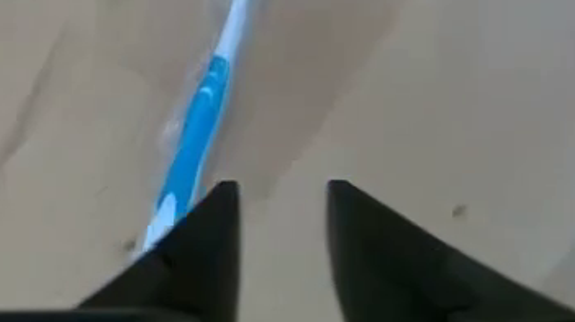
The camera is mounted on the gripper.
Prompt: The blue-and-white toothbrush at [212, 90] is to the right of the end effector, true? Reply YES or NO.
Response: NO

Prompt: Estimate how far from the lens the blue-and-white toothbrush at [212, 90] is.
Response: ~7.4 in

